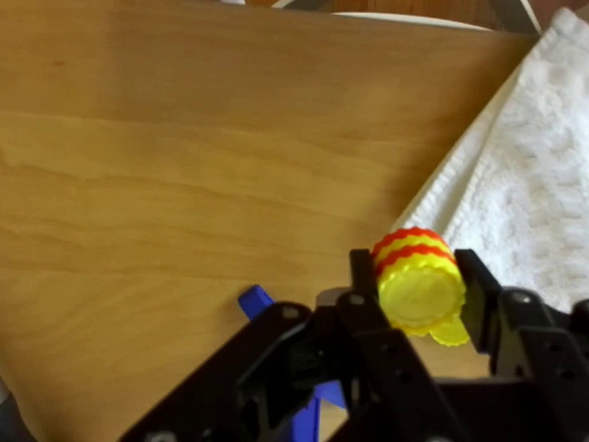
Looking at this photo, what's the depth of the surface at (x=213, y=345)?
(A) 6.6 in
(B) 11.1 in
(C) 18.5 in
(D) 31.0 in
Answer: B
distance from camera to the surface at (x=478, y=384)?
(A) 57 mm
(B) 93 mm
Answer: B
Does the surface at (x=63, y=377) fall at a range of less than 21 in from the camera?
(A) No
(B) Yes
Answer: B
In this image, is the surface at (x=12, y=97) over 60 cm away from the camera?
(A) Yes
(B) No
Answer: B
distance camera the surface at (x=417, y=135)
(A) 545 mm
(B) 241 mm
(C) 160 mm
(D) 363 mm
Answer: B
